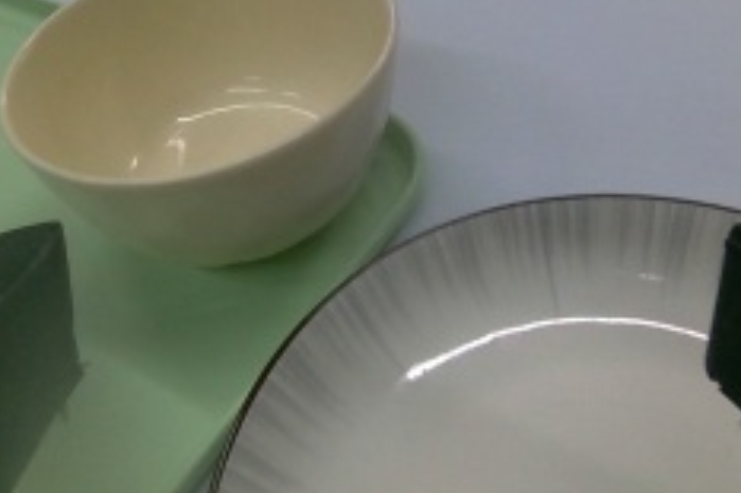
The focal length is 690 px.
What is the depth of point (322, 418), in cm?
17.1
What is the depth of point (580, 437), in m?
0.17
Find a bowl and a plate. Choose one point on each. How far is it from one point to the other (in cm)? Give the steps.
Bowl: at (198, 87), depth ≈ 27.2 cm
Plate: at (494, 434), depth ≈ 17.5 cm
Gap in the image plane ≈ 13.9 cm
Depth gap = 27.2 - 17.5 = 9.7 cm
Total distance = sqrt(gap in the image plane^2 + depth gap^2) = sqrt(13.9^2 + 9.7^2) = 16.9 cm
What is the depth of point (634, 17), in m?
0.30
